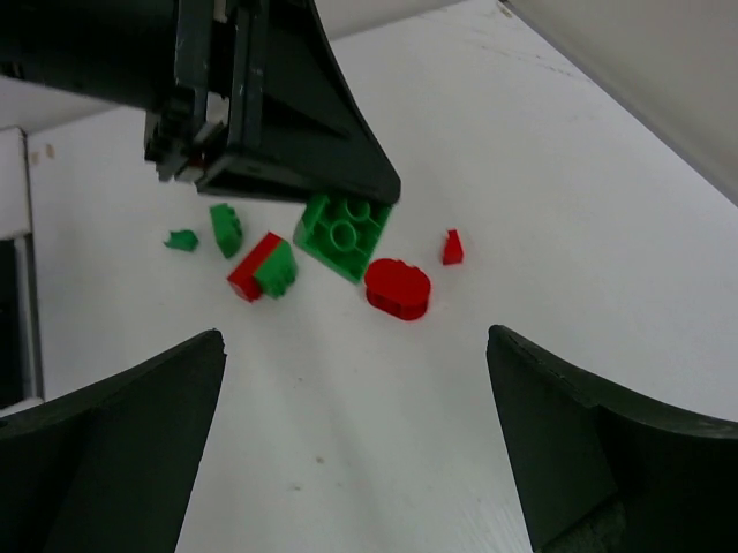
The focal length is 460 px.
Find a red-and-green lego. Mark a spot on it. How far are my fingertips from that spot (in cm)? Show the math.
Where the fingertips would meet: at (355, 338), depth ~ 14.9 cm
Red-and-green lego: at (268, 271), depth ~ 42.1 cm
Forward = object depth - fingertip depth = 42.1 - 14.9 = 27.2 cm
Right of the fingertips ~ -9.0 cm
Down from the fingertips ~ -2.7 cm
Total distance = sqrt(forward**2 + right**2 + down**2) = sqrt(27.2**2 + (-9.0)**2 + (-2.7)**2) = 28.8 cm
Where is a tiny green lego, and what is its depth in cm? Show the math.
Pixel: (339, 229)
Opposite edges: (303, 214), (375, 246)
Span in the image = sqrt((375 - 303)**2 + (246 - 214)**2) = 79 px
Physical span ~ 3.5 cm
Depth = focal length * physical span / span in the image = 460 * 3.5 / 79 = 20.4 cm
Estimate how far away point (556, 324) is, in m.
0.414
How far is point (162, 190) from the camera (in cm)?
52.1
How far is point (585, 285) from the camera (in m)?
0.432
